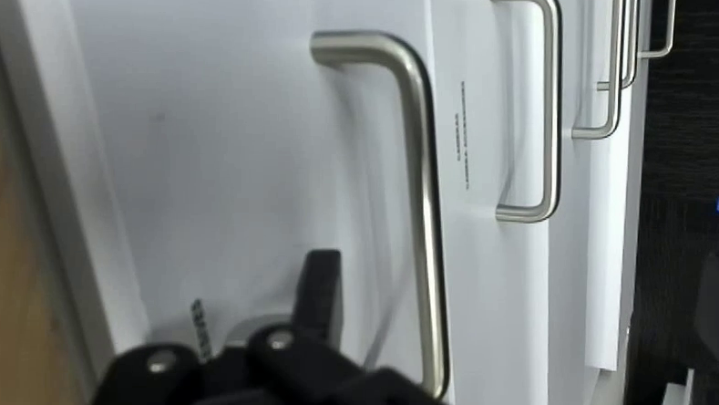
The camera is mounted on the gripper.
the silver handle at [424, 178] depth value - 16 cm
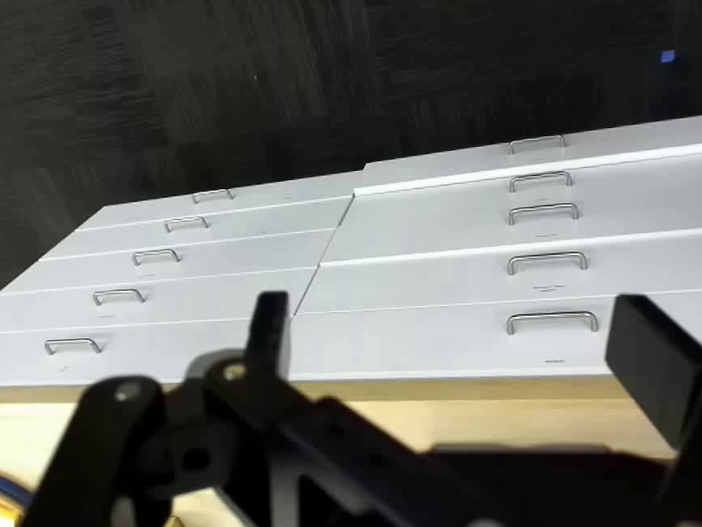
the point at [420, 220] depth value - 114 cm
